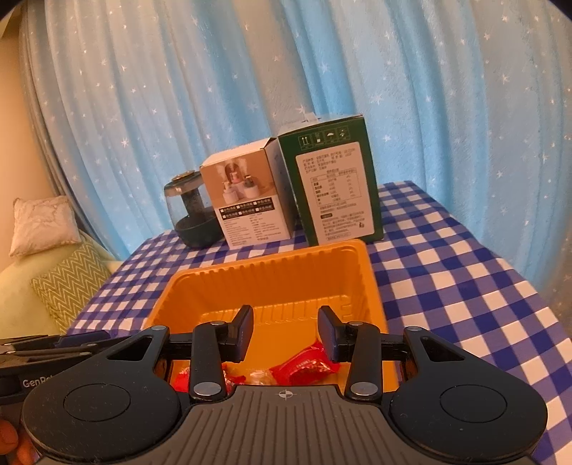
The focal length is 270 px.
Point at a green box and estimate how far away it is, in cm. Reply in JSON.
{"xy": [326, 154], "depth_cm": 36.1}
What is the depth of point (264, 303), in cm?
36.2
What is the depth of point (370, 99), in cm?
54.8
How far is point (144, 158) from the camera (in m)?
0.898
